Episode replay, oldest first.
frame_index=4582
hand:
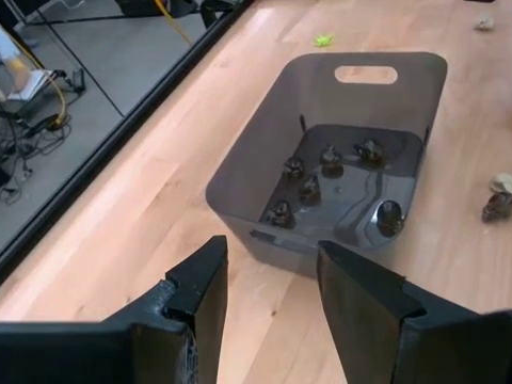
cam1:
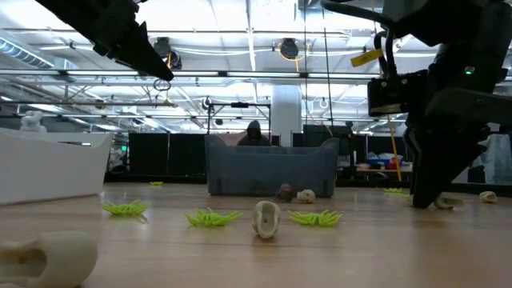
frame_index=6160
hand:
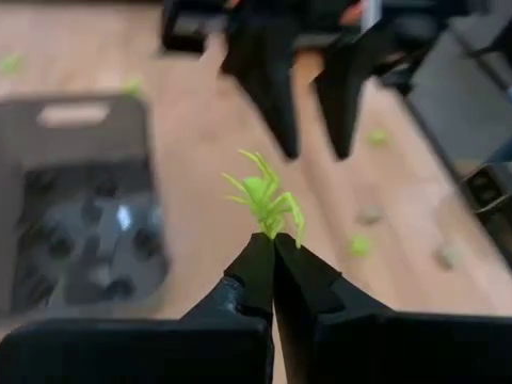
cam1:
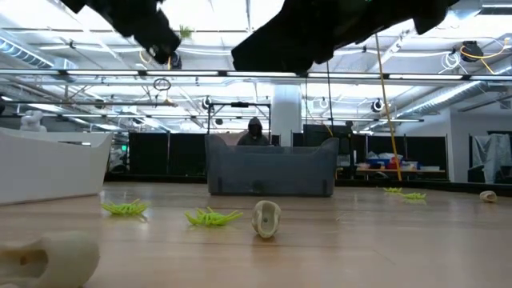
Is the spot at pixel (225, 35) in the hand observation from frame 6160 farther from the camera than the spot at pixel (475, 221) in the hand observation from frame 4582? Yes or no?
No
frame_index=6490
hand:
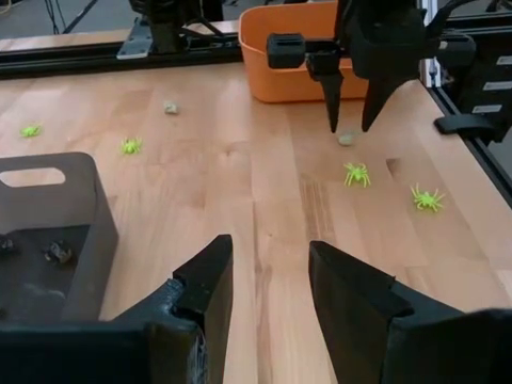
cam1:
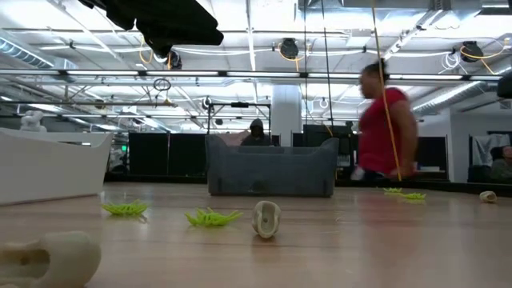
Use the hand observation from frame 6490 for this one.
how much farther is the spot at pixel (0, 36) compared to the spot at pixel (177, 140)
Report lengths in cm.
243.5
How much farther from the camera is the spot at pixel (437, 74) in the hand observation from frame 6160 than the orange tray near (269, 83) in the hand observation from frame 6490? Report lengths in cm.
173.1
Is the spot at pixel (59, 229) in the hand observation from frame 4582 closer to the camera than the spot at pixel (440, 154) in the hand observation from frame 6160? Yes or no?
Yes
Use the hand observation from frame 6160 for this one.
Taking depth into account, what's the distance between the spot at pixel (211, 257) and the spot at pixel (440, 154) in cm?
33.5
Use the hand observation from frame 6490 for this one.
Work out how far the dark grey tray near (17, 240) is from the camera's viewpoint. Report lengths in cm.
30.8
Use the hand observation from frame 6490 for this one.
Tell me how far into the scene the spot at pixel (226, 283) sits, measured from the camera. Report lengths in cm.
8.7
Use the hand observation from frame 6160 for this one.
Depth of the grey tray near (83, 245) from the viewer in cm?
30.1
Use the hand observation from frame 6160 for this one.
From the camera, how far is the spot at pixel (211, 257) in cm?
32.0
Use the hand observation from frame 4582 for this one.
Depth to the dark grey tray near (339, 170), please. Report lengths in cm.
34.3
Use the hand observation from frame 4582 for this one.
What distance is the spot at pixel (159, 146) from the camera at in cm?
45.3
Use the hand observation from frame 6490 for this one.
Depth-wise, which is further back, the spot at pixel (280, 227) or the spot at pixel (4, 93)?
spot at pixel (4, 93)
